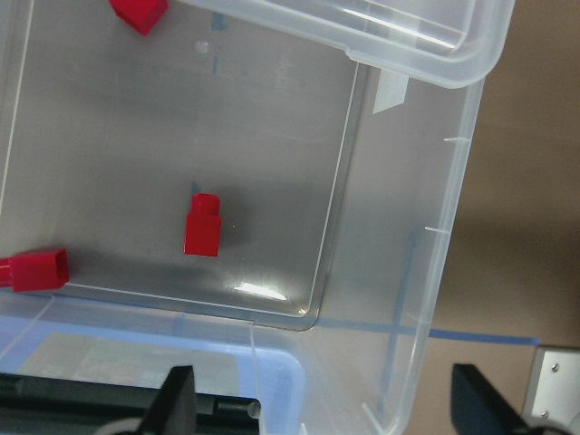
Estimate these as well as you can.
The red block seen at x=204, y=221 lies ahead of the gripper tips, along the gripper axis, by 23cm.
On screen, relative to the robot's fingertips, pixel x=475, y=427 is lower.
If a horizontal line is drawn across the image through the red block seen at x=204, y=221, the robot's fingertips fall below it.
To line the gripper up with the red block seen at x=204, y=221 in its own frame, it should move 9cm to the left and 3cm up.
